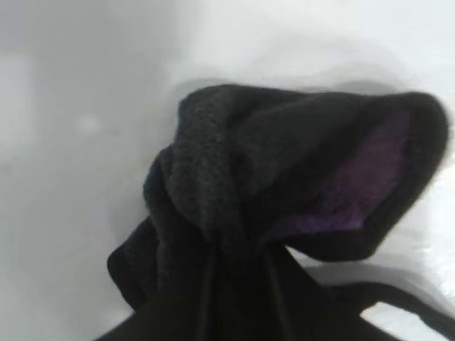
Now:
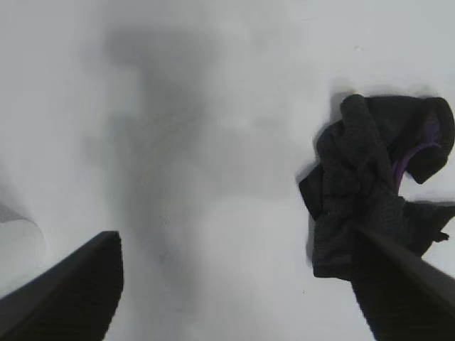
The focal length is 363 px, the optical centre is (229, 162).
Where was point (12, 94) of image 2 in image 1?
out of view
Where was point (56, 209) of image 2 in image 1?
out of view
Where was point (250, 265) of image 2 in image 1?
out of view
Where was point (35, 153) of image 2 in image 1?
out of view
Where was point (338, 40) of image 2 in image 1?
out of view
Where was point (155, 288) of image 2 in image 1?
out of view
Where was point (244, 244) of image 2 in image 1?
out of view
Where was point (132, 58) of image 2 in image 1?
out of view
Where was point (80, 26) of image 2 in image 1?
out of view
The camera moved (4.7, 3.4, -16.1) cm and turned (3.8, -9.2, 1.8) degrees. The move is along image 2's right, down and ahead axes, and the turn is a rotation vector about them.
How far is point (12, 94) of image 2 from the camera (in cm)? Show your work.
Match in image 1: out of view, so can't triangulate
Estimated depth ≈ 34.8 cm
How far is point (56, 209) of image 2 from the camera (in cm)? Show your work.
Match in image 1: out of view, so can't triangulate
Estimated depth ≈ 33.6 cm
